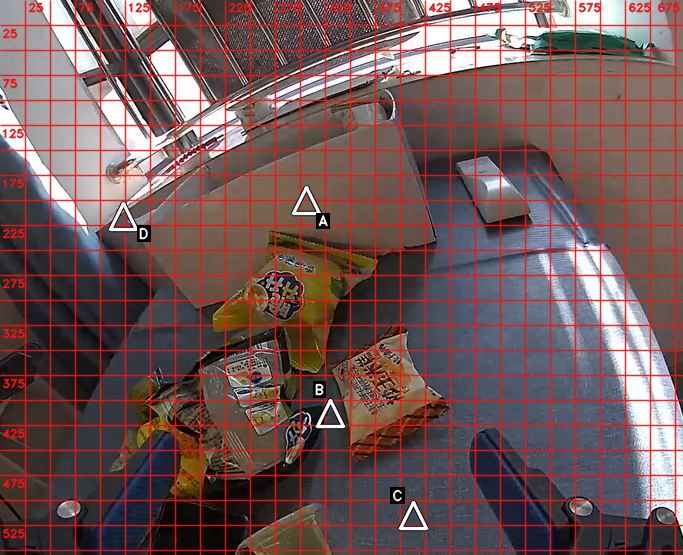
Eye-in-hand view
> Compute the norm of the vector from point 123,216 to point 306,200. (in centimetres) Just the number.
56.2
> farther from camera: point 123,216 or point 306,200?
point 123,216
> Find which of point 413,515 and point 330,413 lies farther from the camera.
point 330,413
